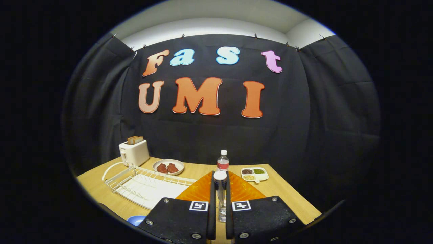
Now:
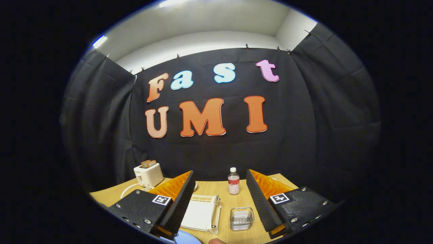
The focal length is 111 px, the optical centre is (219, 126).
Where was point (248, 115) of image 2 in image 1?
[245, 99]
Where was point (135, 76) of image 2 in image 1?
[135, 52]
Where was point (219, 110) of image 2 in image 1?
[216, 90]
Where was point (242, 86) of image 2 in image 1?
[243, 70]
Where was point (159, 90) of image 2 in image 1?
[157, 65]
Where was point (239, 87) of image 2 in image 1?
[240, 71]
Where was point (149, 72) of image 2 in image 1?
[150, 48]
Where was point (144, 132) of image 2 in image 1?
[135, 106]
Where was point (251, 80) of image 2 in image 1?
[254, 66]
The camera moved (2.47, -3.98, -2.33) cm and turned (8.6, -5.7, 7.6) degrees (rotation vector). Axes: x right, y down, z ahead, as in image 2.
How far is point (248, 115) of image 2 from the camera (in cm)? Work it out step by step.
In image 1: (245, 99)
Lens distortion: too large to triangulate
Estimated depth ≈ 75.9 cm
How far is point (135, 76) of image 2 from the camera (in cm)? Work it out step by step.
In image 1: (135, 52)
Lens distortion: too large to triangulate
Estimated depth ≈ 91.0 cm
